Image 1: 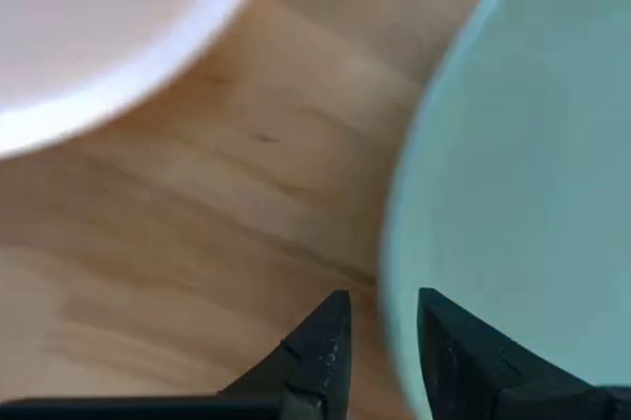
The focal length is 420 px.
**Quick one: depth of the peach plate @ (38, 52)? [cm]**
9.9 centimetres

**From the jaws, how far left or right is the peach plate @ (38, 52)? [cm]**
Left 8.4 centimetres

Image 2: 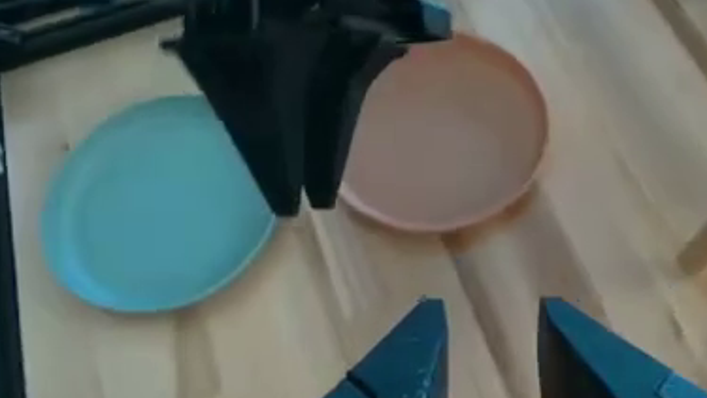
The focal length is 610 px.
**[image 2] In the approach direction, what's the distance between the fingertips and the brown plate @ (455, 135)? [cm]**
40.2 centimetres

